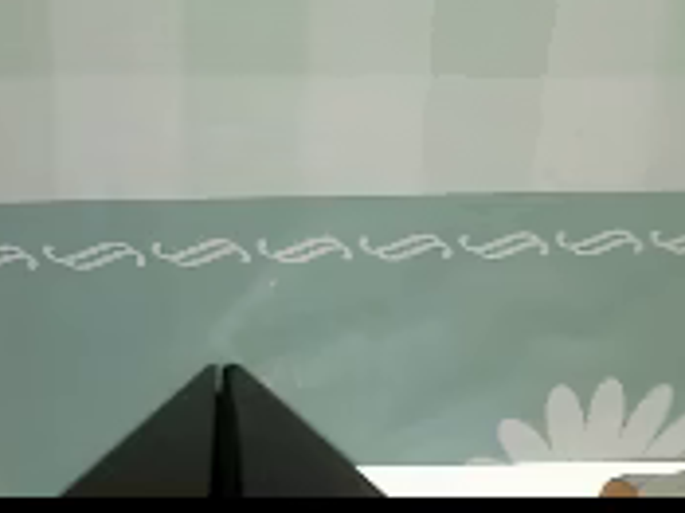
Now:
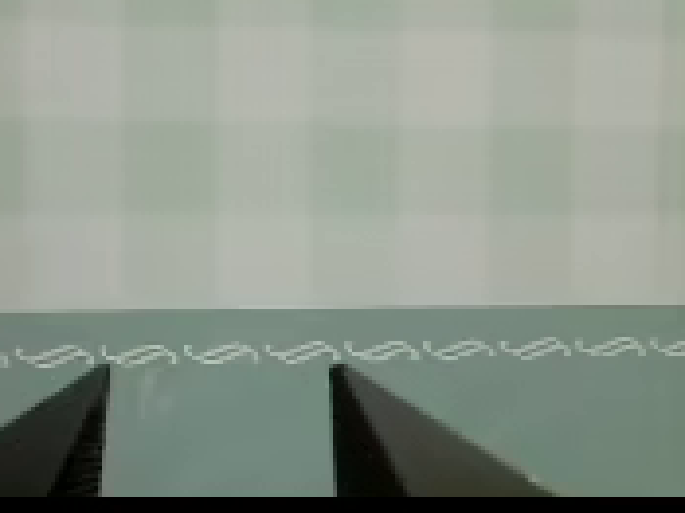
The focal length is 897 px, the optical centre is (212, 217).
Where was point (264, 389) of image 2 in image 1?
[352, 291]
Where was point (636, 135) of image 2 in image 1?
out of view
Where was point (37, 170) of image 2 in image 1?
[64, 17]
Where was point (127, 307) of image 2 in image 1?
[185, 195]
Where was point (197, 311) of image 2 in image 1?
[275, 199]
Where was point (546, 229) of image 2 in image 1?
out of view
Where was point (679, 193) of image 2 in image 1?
out of view
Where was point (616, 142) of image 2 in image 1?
out of view
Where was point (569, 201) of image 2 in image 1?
out of view
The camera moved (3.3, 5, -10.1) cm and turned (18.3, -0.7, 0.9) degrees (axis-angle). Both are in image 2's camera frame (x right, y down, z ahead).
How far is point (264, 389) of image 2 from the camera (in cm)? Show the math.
Match in image 1: (352, 291)
Lens distortion: small
Without the rotation = (352, 291) rotated by (-18.3, 0.7, -0.9) degrees = (379, 596)
Shift in y = 596 - 389 = 207 px
Pixels from centre = 596 - 217 = 379 px
Depth = (focal length * move down - pixels from centre * move ahead) / shift = (897 * 5 - 379 * (-10.1)) / 207 = (4485 - (-3827.9)) / 207 = 8312.9 / 207 = 40.2 cm
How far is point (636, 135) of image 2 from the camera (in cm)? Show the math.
Match in image 1: out of view, so can't triangulate
Depth: about 41.4 cm
